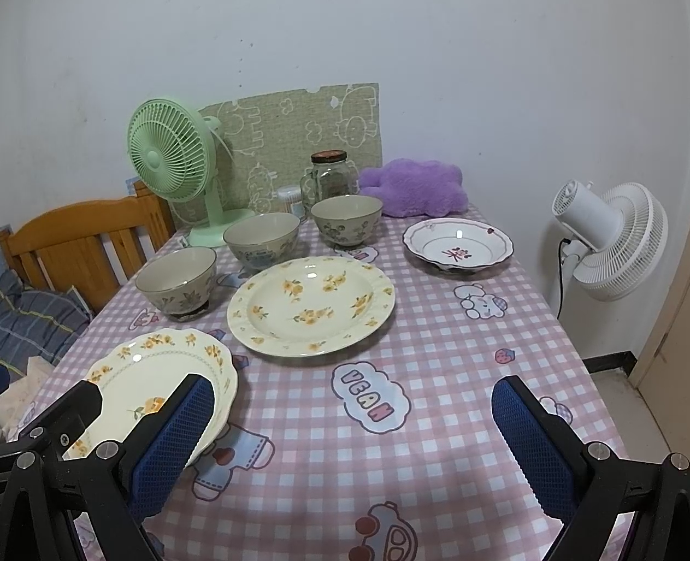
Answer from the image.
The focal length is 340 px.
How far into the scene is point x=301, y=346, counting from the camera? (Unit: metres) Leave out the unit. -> 0.332
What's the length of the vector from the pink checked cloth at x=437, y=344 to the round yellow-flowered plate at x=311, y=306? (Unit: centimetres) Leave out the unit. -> 17.0
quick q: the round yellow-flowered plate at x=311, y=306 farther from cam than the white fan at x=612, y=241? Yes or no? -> no
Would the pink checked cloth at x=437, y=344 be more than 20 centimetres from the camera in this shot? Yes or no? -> yes
